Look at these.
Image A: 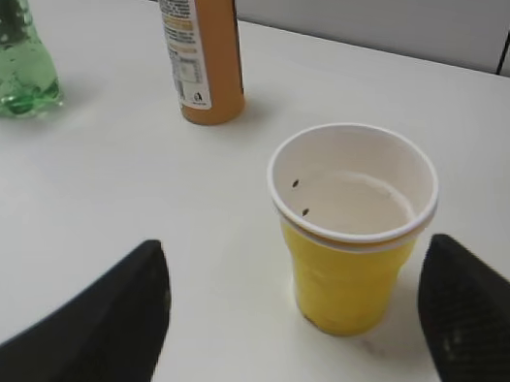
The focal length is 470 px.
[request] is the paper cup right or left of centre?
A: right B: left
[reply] A
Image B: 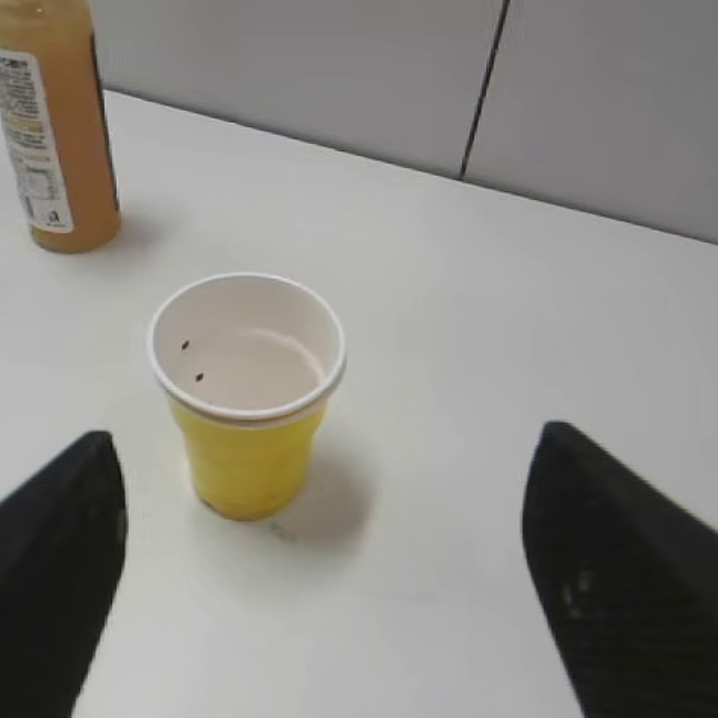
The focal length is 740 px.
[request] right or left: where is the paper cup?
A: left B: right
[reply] A
